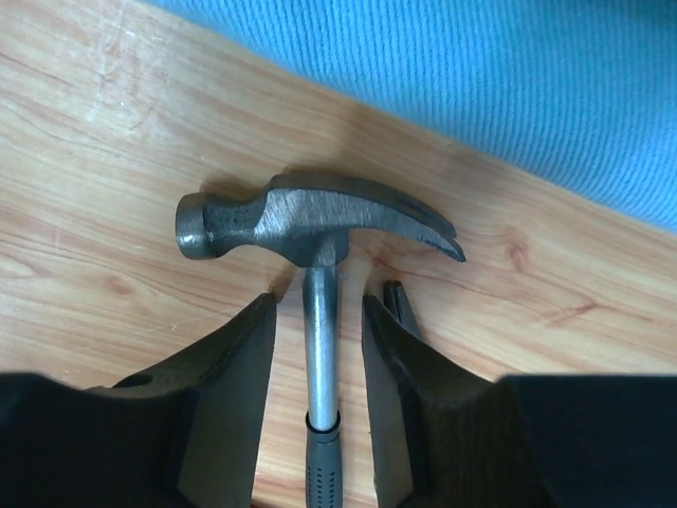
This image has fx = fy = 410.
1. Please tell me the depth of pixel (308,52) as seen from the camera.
7.8 cm from the camera.
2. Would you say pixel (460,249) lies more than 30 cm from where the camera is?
No.
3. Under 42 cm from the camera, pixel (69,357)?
Yes.
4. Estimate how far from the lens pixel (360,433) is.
Around 19.7 cm.
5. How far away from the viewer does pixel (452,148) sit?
About 11.5 cm from the camera.
